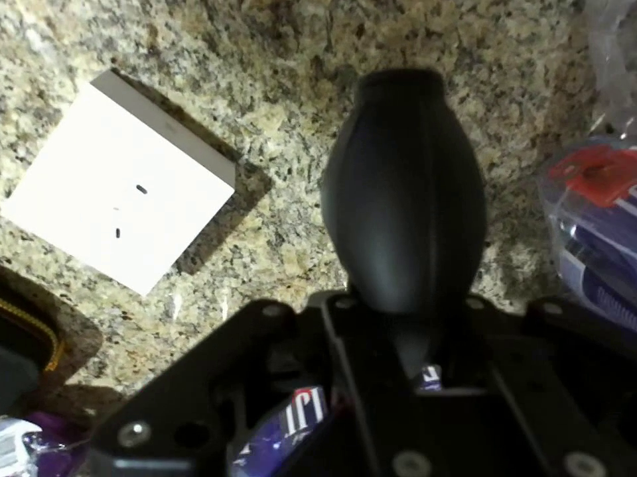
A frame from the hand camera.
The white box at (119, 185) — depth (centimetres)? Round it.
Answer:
28
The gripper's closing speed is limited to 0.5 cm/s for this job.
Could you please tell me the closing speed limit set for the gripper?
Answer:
The gripper's closing speed is limited to 0.5 cm/s.
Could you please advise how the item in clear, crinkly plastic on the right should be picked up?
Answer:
Gently, without tearing the plastic
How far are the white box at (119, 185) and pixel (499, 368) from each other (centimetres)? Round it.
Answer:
25
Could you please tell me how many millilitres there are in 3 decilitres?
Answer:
There are 300 millilitres in 3 decilitres.
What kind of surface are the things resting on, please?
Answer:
A speckled, granite-like countertop
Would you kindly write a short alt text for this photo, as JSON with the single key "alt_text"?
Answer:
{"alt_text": "View past a black gripper towards a plain white box, with packaged items near the edges"}
